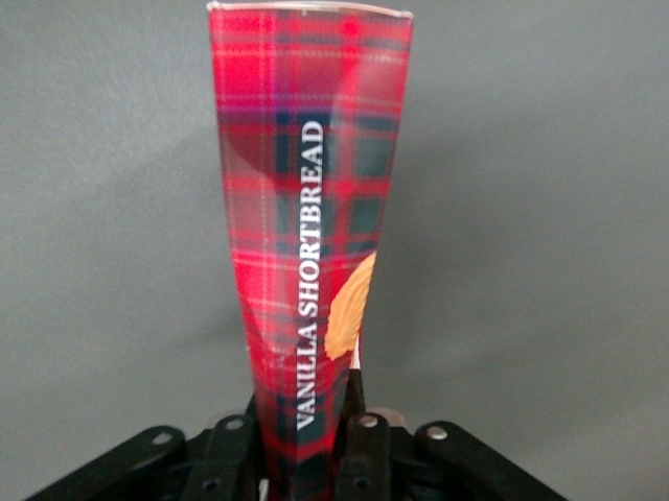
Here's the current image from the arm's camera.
**Question:** How far is the spot at (338, 167) from where the picture was taken? Answer in centimeters. Format: JSON
**Answer:** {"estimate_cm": 8.6}

**Question:** Locate the box and estimate the distance from the camera (centimeters). Format: JSON
**Answer:** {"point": [309, 208], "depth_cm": 8.8}

